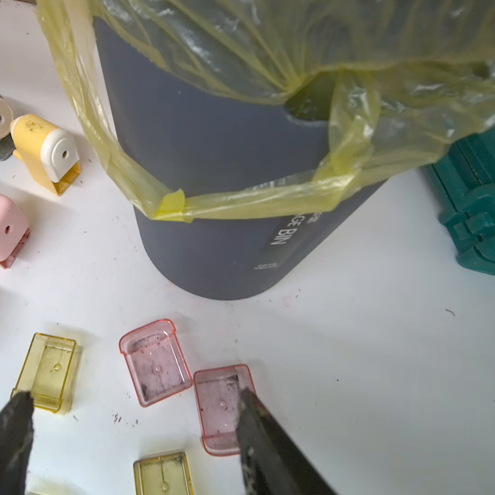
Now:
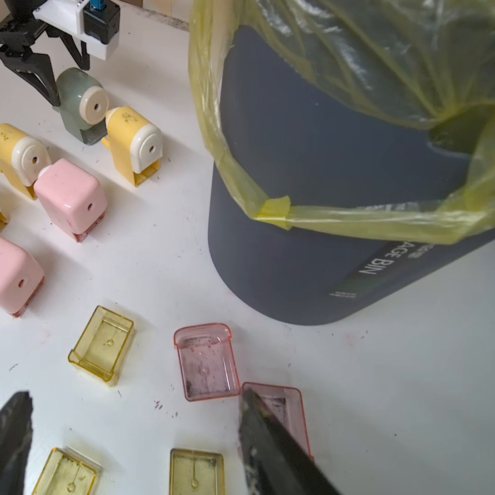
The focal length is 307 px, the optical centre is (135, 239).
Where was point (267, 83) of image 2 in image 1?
[130, 76]
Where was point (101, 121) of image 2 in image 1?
[8, 133]
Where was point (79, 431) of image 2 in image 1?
[38, 472]
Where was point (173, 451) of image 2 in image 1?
[138, 461]
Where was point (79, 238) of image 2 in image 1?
[5, 264]
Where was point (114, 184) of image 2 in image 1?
[36, 197]
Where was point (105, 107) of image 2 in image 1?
[9, 118]
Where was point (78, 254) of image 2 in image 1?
[9, 281]
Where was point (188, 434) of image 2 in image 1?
[151, 439]
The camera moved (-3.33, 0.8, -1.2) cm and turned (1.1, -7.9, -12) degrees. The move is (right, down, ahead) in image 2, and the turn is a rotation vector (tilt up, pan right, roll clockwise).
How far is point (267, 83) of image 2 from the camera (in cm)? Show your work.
Same point in image 1: (130, 76)
Lens distortion: small, but non-square pixels can throw off triangulation
Depth: about 14.7 cm
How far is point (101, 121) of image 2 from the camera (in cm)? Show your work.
Same point in image 1: (8, 133)
Lens distortion: small, but non-square pixels can throw off triangulation
Depth: about 45.1 cm
